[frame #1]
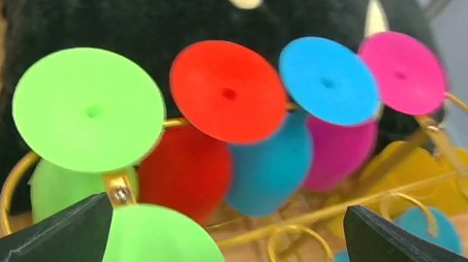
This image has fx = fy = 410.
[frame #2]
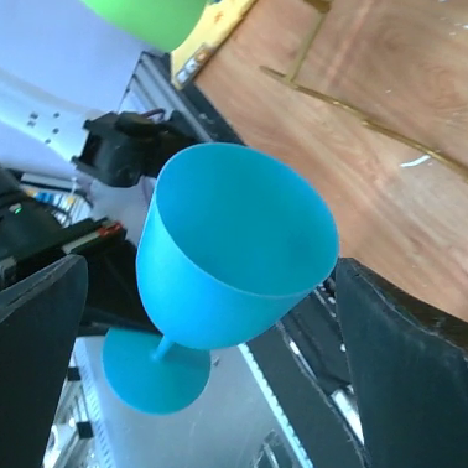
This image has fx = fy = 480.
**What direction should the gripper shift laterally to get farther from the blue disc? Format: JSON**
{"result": "right"}

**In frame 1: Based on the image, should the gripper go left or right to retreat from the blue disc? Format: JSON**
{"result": "left"}

